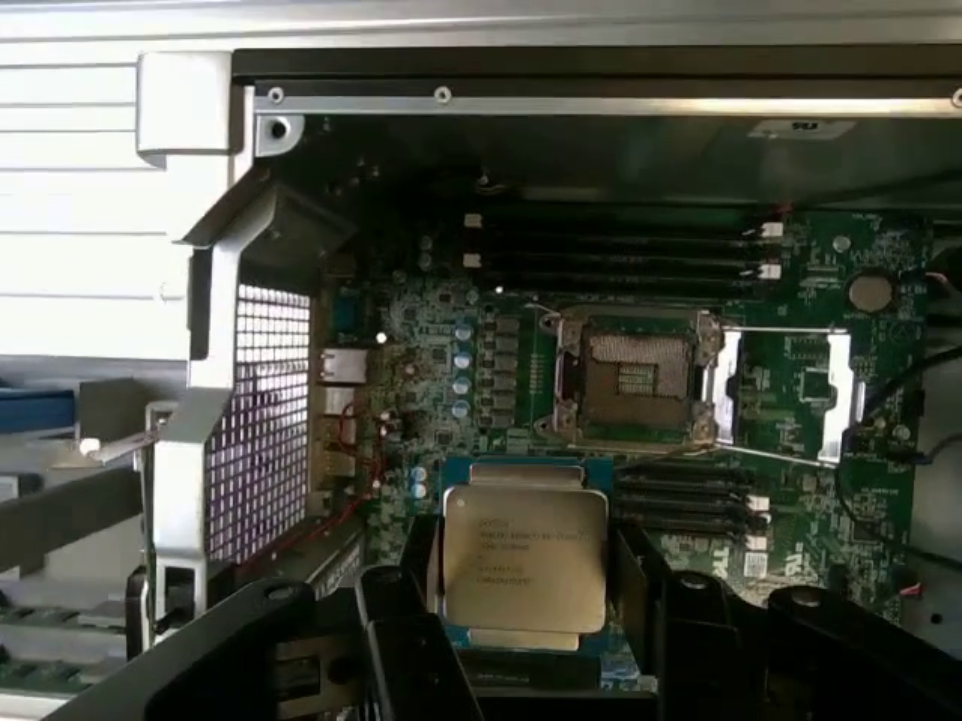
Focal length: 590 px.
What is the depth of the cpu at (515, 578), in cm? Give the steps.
Real size ≈ 4.1 cm
Edge pixels: (514, 646), (519, 465)
Size in pixels = √((519 - 514)² + (646 - 465)²) = 181 px
Distance = focal length × real size / size in pixels = 590 × 4.1 / 181 = 13.4 cm
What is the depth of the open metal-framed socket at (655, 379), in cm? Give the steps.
Real size ≈ 8.0 cm
Edge pixels: (556, 376), (711, 381)
Size in pixels = √((711 - 556)² + (381 - 376)²) = 155 px
Distance = focal length × real size / size in pixels = 590 × 8.0 / 155 = 30.5 cm
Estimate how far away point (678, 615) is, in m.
0.090
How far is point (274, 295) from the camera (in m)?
0.253
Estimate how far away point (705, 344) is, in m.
0.306
